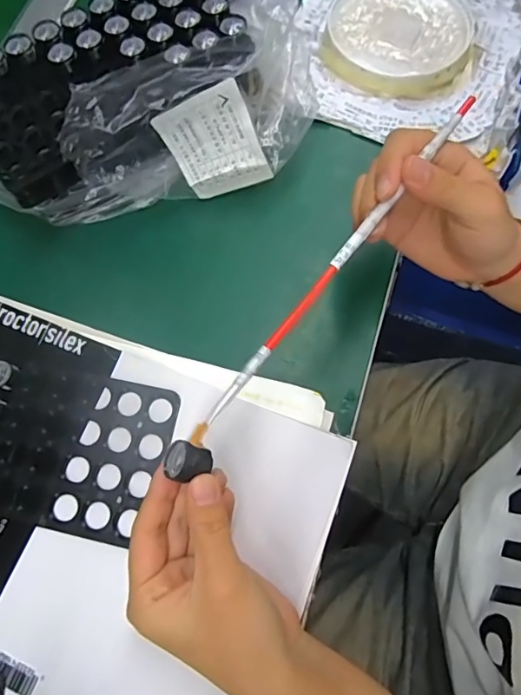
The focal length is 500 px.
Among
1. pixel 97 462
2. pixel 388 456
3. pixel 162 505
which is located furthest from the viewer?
pixel 388 456

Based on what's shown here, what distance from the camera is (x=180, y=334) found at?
35.7cm

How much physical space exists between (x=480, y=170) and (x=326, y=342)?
0.461ft

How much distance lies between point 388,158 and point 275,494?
207 millimetres

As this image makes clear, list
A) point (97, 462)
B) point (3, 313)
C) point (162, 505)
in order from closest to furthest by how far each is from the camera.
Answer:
point (162, 505) → point (97, 462) → point (3, 313)

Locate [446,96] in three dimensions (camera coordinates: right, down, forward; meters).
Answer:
(0.152, -0.206, 0.413)

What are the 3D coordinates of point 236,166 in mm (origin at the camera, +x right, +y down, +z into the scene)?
(-18, -132, 360)

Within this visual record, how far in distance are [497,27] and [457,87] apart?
0.08 m

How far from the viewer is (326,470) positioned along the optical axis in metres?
0.31

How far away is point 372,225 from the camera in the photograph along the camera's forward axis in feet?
0.90

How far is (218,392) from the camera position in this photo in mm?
333

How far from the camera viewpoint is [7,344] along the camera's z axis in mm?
344

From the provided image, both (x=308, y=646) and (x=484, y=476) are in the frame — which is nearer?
(x=308, y=646)

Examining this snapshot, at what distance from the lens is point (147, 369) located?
338 mm

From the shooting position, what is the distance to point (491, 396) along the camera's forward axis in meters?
0.49

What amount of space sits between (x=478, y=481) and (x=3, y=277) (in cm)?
38.5

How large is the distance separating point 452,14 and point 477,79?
0.07 meters

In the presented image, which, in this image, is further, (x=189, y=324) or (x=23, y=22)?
(x=23, y=22)

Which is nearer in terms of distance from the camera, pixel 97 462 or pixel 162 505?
pixel 162 505

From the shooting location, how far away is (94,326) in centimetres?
36.0

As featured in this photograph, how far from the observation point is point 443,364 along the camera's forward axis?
1.781ft

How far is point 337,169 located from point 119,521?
0.997 ft

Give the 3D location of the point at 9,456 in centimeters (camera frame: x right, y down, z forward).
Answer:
(-16.2, 7.0, 31.9)
